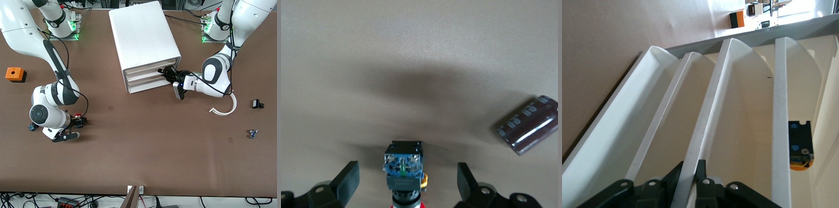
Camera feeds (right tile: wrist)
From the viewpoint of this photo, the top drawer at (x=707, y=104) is 17.3 cm away.
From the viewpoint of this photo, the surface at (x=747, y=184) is 27.0 cm away.
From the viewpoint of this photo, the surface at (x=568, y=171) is 17.0 cm away.
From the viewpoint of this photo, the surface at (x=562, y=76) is 18.2 cm away.
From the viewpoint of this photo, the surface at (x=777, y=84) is 17.5 cm away.
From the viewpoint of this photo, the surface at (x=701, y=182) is 11.4 cm away.
